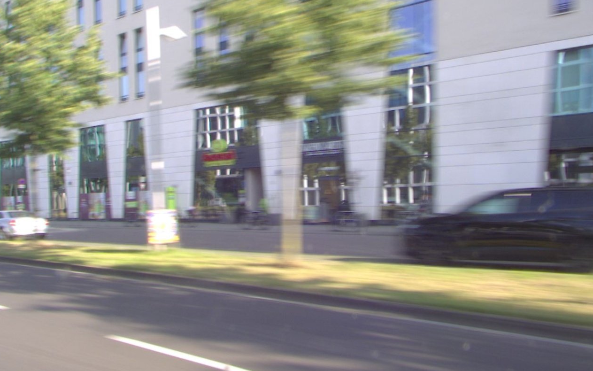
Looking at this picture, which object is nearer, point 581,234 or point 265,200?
point 581,234

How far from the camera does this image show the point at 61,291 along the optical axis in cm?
835

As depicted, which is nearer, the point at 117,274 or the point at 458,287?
the point at 458,287

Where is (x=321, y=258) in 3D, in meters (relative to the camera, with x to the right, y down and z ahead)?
(0.67, 1.86, 12.11)

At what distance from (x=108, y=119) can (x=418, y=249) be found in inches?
1158

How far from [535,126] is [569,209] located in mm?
11605

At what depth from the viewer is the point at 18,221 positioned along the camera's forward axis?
19.2 m

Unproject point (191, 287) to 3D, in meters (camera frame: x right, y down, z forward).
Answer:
(-2.02, 1.90, 8.84)

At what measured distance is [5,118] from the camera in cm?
1450

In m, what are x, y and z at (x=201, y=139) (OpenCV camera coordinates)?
(-5.97, -2.74, 28.97)

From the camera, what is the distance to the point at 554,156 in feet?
66.6

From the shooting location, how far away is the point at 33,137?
49.6ft

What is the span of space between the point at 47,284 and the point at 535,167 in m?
17.9

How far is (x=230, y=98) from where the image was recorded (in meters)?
9.98

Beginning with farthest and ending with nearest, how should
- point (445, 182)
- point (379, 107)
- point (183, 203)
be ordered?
point (183, 203), point (379, 107), point (445, 182)

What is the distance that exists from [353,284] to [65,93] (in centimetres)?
1027

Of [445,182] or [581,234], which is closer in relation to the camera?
[581,234]

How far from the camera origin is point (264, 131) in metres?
26.2

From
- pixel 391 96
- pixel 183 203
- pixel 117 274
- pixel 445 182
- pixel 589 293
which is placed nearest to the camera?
pixel 589 293

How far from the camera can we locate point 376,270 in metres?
9.05

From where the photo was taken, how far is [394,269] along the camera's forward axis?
9038 mm

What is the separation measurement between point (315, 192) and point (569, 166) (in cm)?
1363

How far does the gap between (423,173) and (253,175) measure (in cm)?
989
